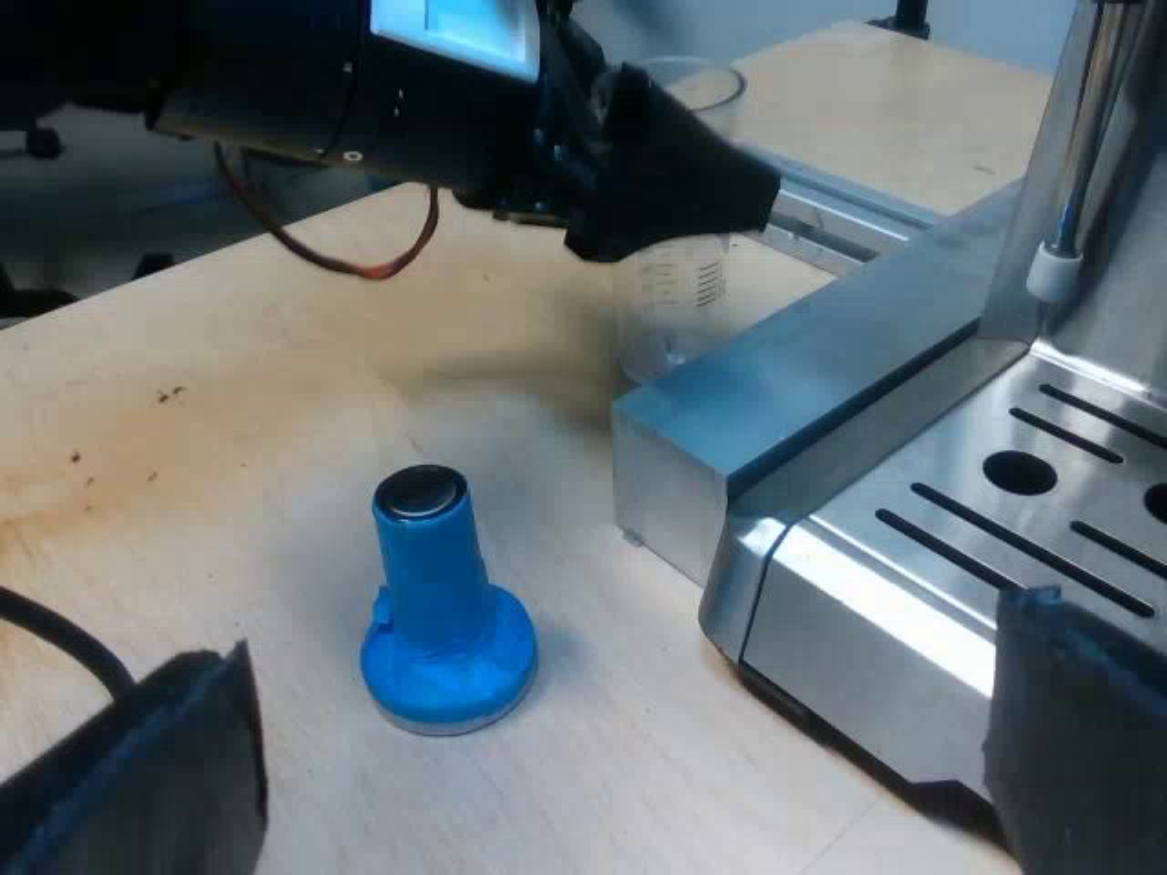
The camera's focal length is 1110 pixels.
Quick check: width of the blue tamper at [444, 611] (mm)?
~42 millimetres
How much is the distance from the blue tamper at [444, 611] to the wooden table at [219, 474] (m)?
~0.149 metres
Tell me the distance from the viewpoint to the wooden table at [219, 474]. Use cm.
~40.7 centimetres
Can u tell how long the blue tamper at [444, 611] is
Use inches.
~3.0 inches
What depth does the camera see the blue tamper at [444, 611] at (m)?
~0.299 metres
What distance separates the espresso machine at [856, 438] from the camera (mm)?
~325 millimetres
